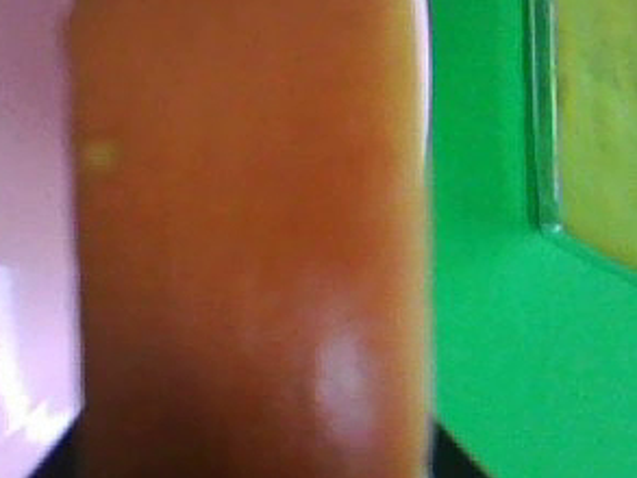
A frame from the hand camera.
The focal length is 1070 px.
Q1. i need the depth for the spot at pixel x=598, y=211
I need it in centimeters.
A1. 27.4 cm

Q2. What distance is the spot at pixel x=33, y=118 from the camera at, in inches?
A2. 7.0 in

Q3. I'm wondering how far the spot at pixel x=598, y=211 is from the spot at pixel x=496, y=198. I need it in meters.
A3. 0.025 m

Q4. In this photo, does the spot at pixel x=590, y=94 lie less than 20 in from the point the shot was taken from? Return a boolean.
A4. true

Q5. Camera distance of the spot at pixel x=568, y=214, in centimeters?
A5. 28.5 cm

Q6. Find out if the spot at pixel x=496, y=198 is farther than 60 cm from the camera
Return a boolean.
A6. false

